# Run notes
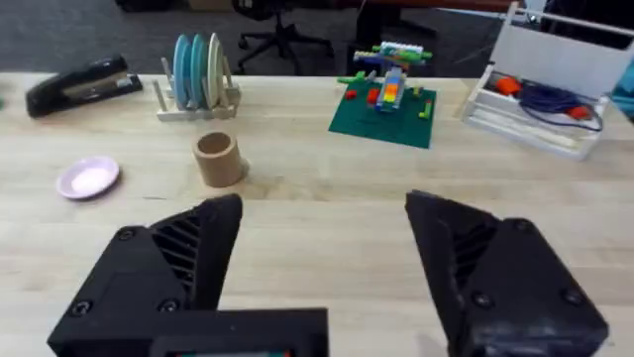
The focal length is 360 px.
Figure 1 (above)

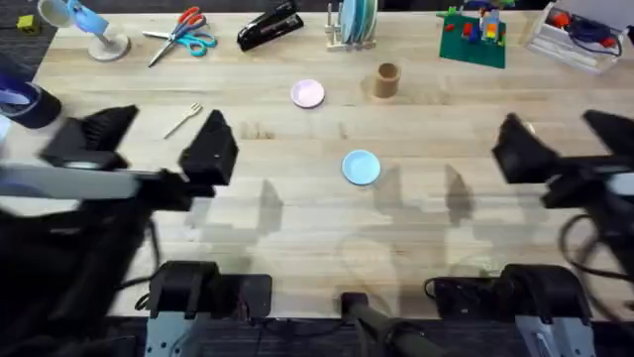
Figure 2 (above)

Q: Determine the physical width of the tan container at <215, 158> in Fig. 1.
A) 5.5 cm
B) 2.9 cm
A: A
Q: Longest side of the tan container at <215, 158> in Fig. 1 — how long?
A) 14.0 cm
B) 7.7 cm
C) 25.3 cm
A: B
